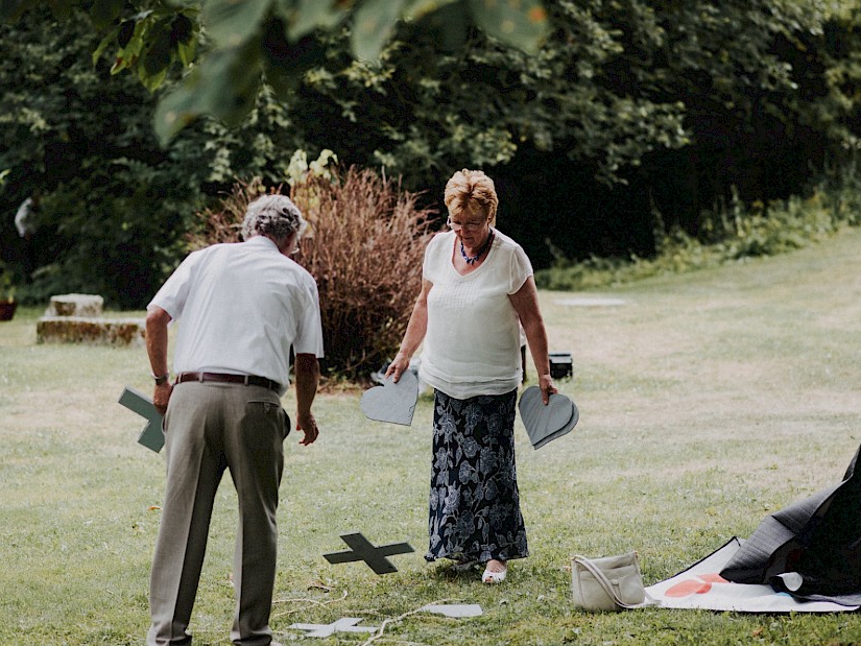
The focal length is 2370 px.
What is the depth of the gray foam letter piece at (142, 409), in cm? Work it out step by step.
Opposite edges: (126, 386), (159, 453)
Physical size: about 29.1 cm
Apparent size = sqrt((159 - 126)^2 + (453 - 386)^2) = 75 px
Distance = focal length * physical size / apparent size = 2370 * 29.1 / 75 = 919.6 cm
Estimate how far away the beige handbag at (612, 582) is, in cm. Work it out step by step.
Opposite edges: (572, 602), (653, 602)
Physical size: about 33.5 cm
Apparent size = 653 - 572 = 81 px
Distance = focal length * physical size / apparent size = 2370 * 33.5 / 81 = 980.2 cm
